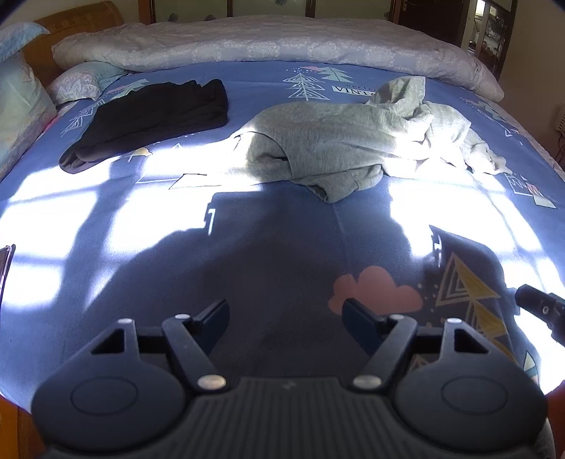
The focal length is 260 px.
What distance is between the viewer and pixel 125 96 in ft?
1.411

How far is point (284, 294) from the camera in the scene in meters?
0.211

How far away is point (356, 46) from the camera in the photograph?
26.02 inches

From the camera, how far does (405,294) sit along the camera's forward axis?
21.3 cm

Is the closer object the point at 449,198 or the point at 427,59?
the point at 449,198

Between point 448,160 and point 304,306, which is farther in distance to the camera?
point 448,160

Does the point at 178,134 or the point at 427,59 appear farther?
the point at 427,59

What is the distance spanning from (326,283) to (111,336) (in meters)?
0.172

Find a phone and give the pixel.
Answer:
(5, 261)

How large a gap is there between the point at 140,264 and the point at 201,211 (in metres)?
0.086

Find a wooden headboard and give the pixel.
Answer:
(70, 25)

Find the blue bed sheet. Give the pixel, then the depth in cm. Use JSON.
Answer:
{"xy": [275, 247], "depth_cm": 24.1}

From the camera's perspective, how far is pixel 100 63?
0.602m

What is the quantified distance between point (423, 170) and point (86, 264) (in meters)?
0.445

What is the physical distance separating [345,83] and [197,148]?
0.441m

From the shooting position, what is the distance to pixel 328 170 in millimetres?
282

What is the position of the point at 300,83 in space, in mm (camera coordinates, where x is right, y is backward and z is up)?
(23, -544, 383)

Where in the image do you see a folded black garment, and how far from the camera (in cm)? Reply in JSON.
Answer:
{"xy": [151, 116], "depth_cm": 36.2}

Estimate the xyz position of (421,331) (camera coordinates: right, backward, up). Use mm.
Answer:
(49, -87, -33)

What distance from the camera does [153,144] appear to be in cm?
35.5

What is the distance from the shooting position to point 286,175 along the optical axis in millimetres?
292

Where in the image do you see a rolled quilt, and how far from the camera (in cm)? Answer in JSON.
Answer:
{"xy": [268, 42], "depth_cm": 66.0}
